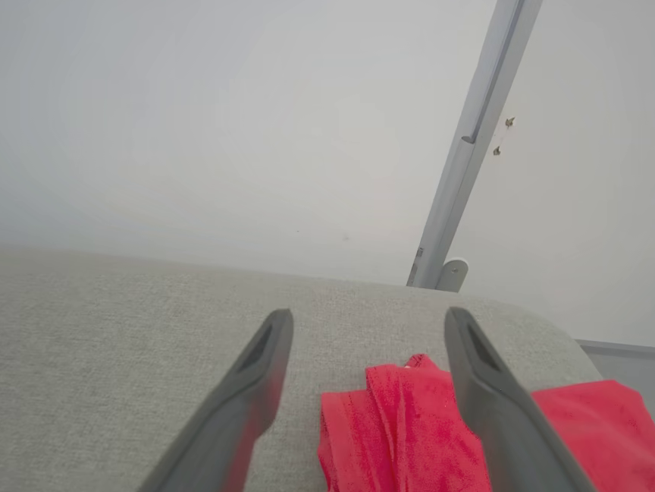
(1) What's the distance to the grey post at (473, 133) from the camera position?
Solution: 19.3 inches.
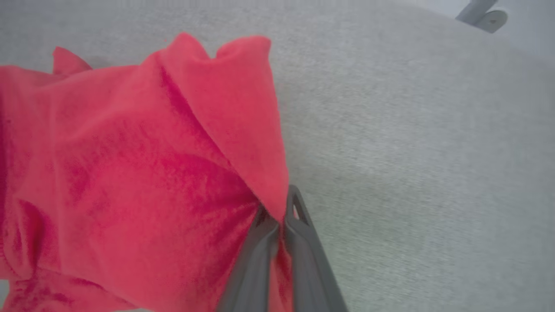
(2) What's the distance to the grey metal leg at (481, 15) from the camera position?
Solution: 14.7 inches.
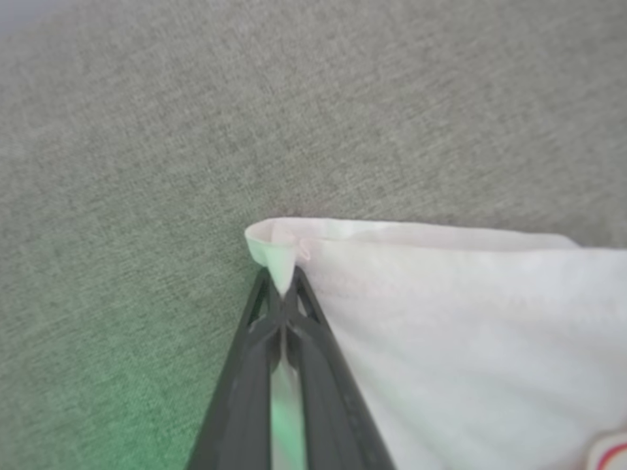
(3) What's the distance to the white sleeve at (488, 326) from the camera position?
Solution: 4.1 inches.
